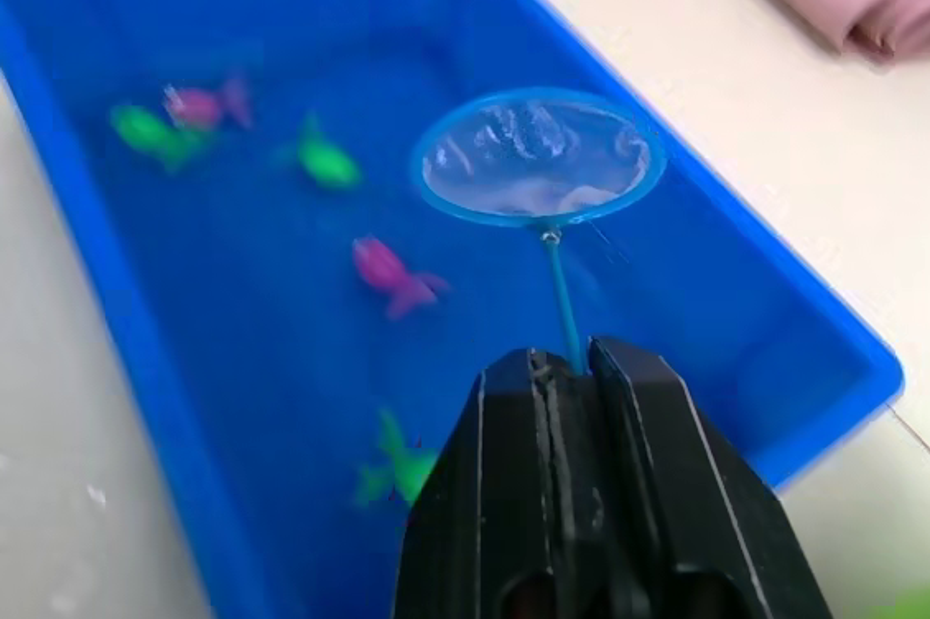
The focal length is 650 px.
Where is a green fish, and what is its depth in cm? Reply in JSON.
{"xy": [144, 130], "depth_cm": 25.6}
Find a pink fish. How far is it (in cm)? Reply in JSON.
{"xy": [412, 290], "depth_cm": 24.5}
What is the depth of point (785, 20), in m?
0.45
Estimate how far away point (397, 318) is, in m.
0.24
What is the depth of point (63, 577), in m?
0.19
